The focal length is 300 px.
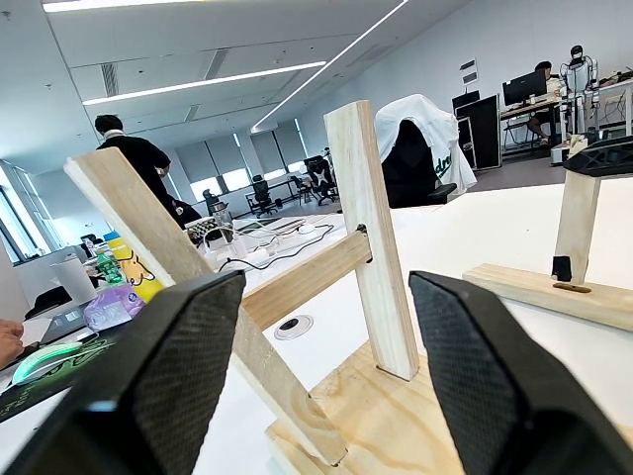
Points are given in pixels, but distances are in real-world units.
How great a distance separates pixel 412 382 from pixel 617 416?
126 mm

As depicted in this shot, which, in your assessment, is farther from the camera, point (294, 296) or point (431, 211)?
point (431, 211)

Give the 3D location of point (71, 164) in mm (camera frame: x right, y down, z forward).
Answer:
(-103, -38, 122)

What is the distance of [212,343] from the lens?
77 millimetres

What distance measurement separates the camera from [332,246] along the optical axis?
0.21 meters

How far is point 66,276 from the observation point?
3.460 ft

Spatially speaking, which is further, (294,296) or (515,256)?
(515,256)

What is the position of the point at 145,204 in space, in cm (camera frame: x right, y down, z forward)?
(-7.8, -2.4, 13.2)

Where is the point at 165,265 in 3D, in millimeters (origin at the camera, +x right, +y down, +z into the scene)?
(-71, 3, 136)

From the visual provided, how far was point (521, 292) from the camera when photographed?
321 millimetres

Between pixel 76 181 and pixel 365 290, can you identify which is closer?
pixel 76 181

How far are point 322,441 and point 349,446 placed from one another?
0.03 meters

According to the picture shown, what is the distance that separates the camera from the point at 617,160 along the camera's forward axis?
233 mm

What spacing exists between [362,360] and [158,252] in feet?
0.65

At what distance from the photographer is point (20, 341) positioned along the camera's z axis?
26.82 inches

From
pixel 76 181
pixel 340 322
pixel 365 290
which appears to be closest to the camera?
pixel 76 181

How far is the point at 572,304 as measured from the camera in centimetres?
27.8

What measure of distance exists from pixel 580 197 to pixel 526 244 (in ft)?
0.60

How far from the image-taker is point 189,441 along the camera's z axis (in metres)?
0.07

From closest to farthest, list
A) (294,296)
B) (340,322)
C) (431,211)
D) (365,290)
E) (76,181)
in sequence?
(76,181) < (294,296) < (365,290) < (340,322) < (431,211)

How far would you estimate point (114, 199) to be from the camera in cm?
12.4

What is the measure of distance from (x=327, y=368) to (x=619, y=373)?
0.24m

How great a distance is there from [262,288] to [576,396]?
152mm
